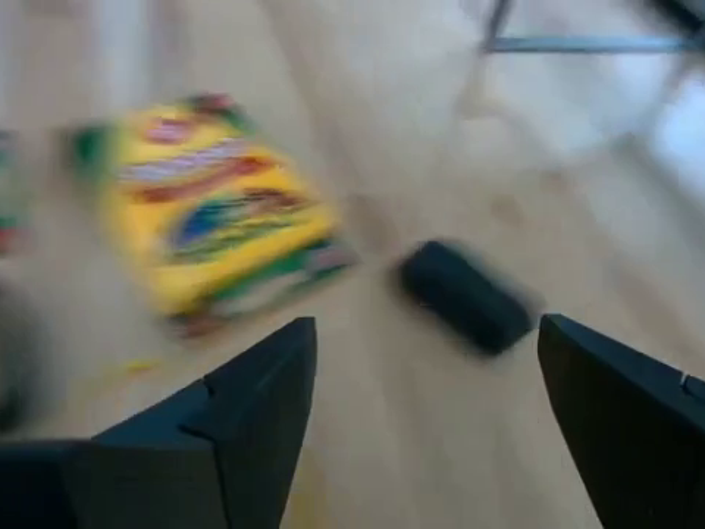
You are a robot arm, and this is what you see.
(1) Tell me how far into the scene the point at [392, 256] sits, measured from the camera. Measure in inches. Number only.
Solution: 8.0
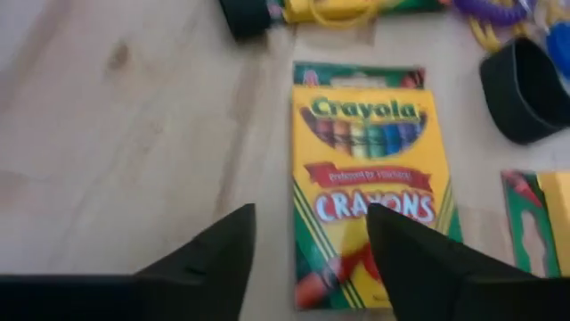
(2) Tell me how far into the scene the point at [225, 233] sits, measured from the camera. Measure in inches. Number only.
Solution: 3.1
